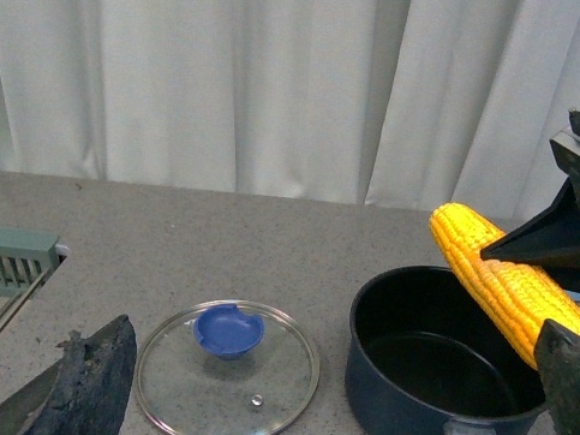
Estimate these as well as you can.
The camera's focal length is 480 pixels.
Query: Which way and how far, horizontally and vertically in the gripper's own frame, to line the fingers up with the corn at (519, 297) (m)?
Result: Right by 0.128 meters, down by 0.102 meters
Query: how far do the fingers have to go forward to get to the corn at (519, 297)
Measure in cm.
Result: 15.2 centimeters
